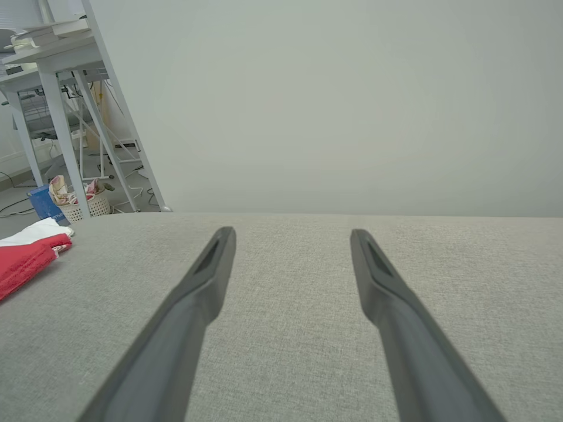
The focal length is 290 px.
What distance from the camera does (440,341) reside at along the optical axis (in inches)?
2.50

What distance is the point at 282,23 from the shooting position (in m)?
0.530

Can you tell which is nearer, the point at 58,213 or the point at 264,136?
the point at 264,136

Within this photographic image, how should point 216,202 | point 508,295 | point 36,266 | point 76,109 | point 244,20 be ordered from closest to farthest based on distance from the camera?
point 508,295
point 36,266
point 244,20
point 216,202
point 76,109

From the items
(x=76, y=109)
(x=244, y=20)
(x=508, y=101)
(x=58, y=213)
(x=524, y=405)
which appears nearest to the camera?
(x=524, y=405)

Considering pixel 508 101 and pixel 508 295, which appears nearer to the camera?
pixel 508 295

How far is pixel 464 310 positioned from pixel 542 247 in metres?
0.156

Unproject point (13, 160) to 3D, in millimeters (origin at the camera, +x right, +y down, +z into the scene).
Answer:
(-2551, -483, 2646)

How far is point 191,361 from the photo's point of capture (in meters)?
0.070

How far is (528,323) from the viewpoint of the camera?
0.229m

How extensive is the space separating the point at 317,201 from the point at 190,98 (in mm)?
390

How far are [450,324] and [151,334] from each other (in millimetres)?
253

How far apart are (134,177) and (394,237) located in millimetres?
2248

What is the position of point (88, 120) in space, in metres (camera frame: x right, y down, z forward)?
(-1.575, -0.742, 2.312)

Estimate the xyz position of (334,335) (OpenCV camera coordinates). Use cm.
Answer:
(4.6, 10.8, 24.8)

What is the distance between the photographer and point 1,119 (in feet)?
8.290

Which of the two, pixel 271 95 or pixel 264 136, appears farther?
pixel 264 136

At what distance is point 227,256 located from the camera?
3.86 inches

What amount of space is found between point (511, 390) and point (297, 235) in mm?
272

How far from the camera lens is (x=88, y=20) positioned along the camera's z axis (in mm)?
666

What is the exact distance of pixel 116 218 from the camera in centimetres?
58.7

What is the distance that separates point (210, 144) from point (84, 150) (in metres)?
2.407

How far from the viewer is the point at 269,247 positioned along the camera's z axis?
386 millimetres
